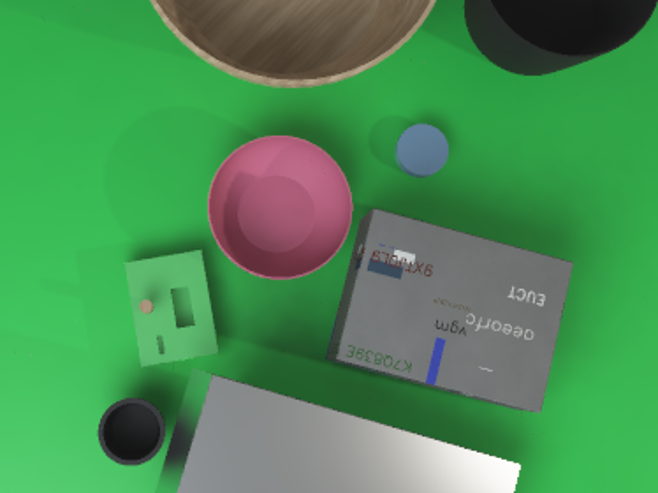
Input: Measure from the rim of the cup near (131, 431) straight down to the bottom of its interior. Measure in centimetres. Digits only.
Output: 4
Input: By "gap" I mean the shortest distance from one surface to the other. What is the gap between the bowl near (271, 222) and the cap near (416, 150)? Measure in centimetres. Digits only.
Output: 5
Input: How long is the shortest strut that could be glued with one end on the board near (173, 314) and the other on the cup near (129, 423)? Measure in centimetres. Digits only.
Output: 2
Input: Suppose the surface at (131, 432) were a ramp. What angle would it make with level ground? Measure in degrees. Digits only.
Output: 0
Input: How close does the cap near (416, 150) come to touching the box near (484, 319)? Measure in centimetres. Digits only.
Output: 4
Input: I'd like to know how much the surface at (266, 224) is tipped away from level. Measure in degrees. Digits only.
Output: 0
